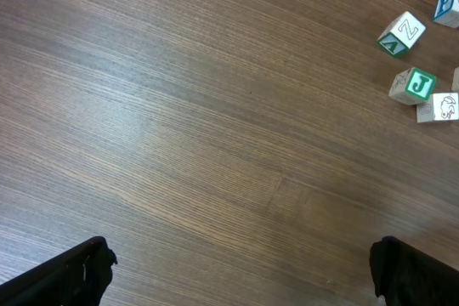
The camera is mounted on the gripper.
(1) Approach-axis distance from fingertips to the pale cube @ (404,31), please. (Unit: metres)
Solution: 0.263 metres.
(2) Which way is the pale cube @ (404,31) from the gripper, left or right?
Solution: Right.
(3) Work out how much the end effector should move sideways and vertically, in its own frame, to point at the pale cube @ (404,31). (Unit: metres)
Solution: Right: 0.177 metres; up: 0.061 metres.
